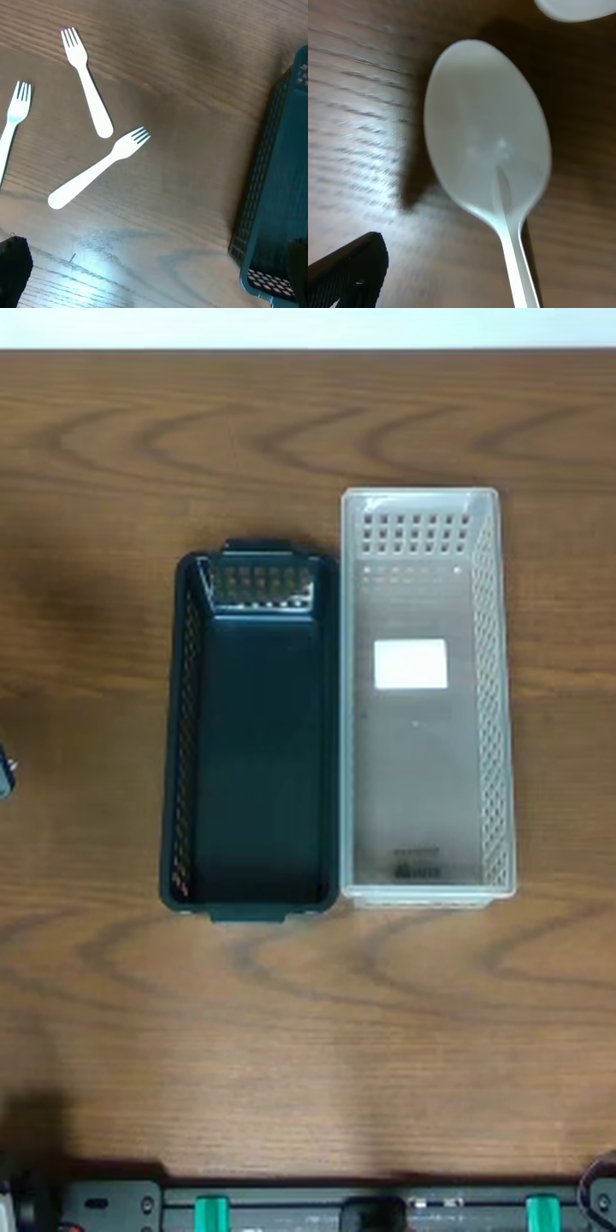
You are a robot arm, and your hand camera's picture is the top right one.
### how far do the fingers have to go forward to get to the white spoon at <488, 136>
0.9 inches.

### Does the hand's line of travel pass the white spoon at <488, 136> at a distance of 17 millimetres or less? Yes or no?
No.

